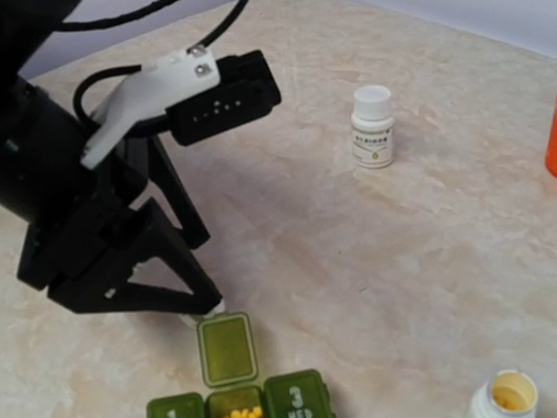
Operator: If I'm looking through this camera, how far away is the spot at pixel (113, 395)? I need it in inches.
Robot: I'd say 11.6 in.
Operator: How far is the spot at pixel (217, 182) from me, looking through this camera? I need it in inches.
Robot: I'd say 17.7 in.
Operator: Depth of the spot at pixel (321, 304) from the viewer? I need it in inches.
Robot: That's 13.2 in.
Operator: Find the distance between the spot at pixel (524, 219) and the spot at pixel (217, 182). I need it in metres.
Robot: I get 0.235 m.
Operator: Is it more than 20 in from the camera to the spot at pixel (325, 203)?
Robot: no
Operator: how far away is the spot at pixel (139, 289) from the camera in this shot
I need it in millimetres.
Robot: Estimated at 279 mm.
